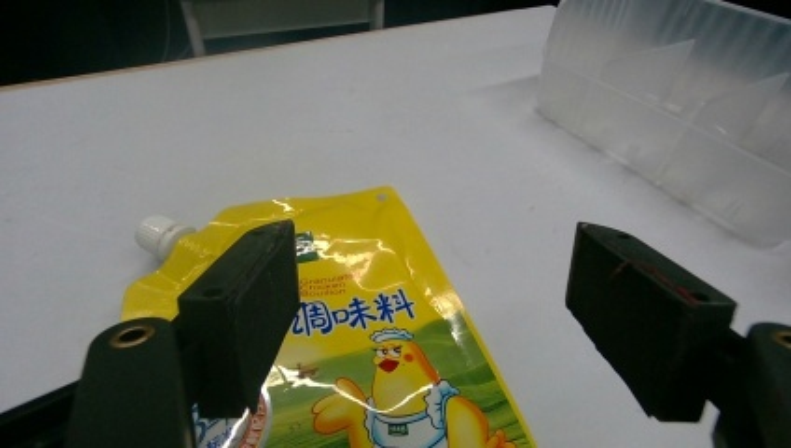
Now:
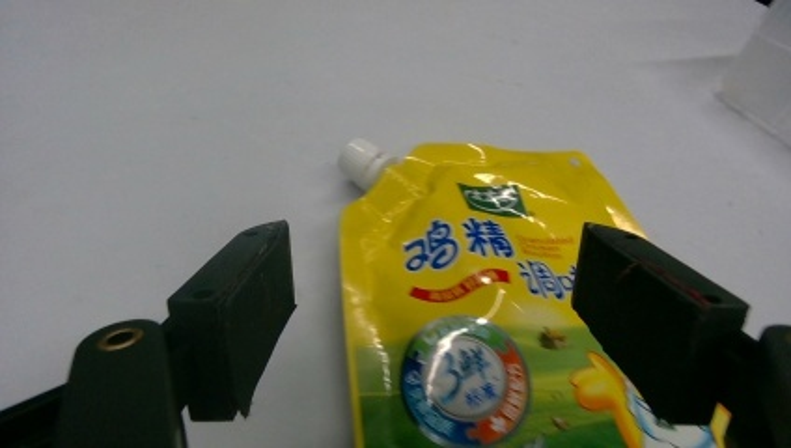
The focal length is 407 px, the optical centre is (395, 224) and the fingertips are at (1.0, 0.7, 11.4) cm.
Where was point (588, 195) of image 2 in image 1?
[387, 227]
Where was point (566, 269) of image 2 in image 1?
[346, 303]
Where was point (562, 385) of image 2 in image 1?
[303, 415]
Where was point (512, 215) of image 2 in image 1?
[305, 260]
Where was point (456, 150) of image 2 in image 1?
[261, 207]
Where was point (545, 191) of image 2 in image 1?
[344, 231]
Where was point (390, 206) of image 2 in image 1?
[185, 273]
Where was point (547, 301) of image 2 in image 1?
[309, 338]
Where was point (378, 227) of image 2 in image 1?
[167, 297]
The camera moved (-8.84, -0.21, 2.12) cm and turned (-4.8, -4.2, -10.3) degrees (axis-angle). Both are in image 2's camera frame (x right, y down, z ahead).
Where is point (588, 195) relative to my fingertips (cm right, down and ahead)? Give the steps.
Same point in image 1: (387, 227)
Lens distortion: small
With the camera's turn undone = (387, 227) rotated by (4.8, 4.2, 10.3) degrees = (419, 194)
Shift in x = 419 - 588 = -169 px
Pixels from centre = 419 - 395 = 24 px
Depth = (focal length * move right - pixels from centre * move ahead) / shift = (407 * (-8.84) - 24 * 2.12) / (-169) = (-3597.88 - 50.88) / (-169) = -3648.76 / (-169) = 21.6 cm
Right of the camera = (x - centre x) * depth / focal length = (588 - 395) * 21.6 / 407 = 10.2 cm
Down from the camera = (y - centre y) * depth / focal length = (195 - 224) * 21.6 / 407 = -1.5 cm
From the fingertips = (right, down, depth) - fingertips = (10.2, -1.5, 21.6) - (1.0, 0.7, 11.4) = (9.2, -2.2, 10.2) cm
Between the fingers? no
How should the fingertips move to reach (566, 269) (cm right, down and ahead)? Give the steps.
Same point in image 1: (346, 303)
Lens distortion: small
With the camera's turn undone = (346, 303) rotated by (4.8, 4.2, 10.3) degrees = (366, 261)
Shift in x = 366 - 566 = -200 px
Pixels from centre = 366 - 395 = -29 px
Depth = (focal length * move right - pixels from centre * move ahead) / shift = (407 * (-8.84) - (-29) * 2.12) / (-200) = (-3597.88 - (-61.48)) / (-200) = -3536.4 / (-200) = 17.7 cm
Right of the camera = (x - centre x) * depth / focal length = (566 - 395) * 17.7 / 407 = 7.4 cm
Down from the camera = (y - centre y) * depth / focal length = (269 - 224) * 17.7 / 407 = 2.0 cm
From the fingertips = (right, down, depth) - fingertips = (7.4, 2.0, 17.7) - (1.0, 0.7, 11.4) = (6.4, 1.3, 6.3) cm
Between the fingers? no
